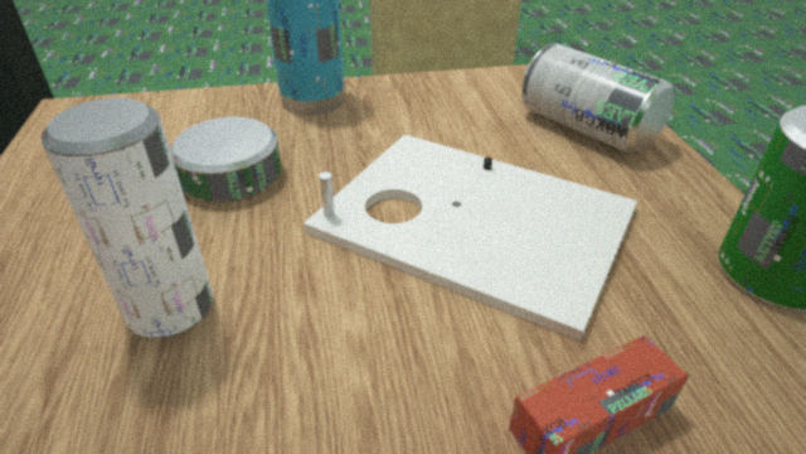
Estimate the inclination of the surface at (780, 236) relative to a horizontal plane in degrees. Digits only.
90
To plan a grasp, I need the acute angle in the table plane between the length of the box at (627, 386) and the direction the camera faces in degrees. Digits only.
63
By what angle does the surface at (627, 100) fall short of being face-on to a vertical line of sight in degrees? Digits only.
50
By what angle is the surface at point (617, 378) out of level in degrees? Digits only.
0
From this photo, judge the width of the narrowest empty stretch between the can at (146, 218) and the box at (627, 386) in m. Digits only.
0.191
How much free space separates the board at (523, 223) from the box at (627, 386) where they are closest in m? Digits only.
0.028
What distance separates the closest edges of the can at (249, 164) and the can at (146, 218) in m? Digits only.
0.083
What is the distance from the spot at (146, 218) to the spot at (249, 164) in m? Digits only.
0.152
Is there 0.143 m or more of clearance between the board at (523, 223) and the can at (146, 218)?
No.
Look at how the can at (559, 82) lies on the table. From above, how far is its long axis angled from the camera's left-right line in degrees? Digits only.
49
